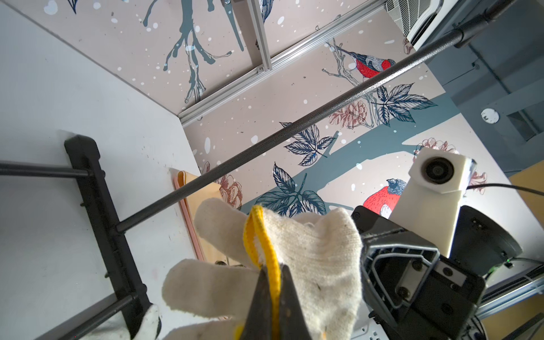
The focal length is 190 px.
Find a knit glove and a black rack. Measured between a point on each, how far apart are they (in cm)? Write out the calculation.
Knit glove: at (312, 242), depth ≈ 10.1 cm
Black rack: at (133, 303), depth ≈ 27.3 cm
Difference in the image plane ≈ 26.4 cm
Depth difference = 27.3 - 10.1 = 17.2 cm
Straight-line distance = √(difference in the image plane² + depth difference²) = √(26.4² + 17.2²) = 31.5 cm
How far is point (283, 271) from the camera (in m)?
0.087
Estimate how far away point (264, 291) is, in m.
0.076
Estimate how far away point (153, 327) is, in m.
0.290
